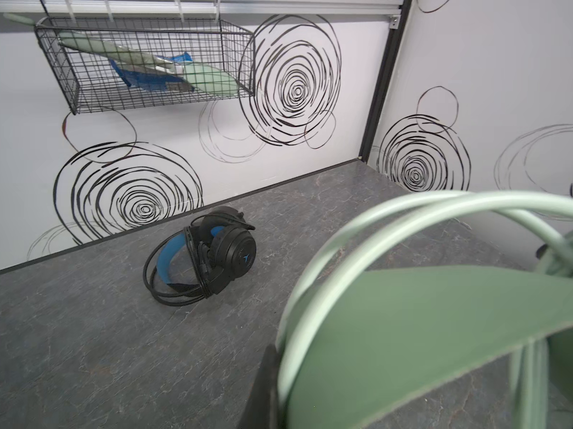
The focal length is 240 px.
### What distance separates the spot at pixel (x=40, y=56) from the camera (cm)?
40.2 cm

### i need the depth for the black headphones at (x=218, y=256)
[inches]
17.5 in

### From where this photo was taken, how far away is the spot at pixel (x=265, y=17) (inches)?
21.0 in

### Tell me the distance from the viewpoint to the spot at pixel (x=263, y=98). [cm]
63.7 cm

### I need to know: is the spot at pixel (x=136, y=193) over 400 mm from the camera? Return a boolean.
true

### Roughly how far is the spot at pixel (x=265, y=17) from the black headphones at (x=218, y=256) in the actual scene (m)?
0.495 m

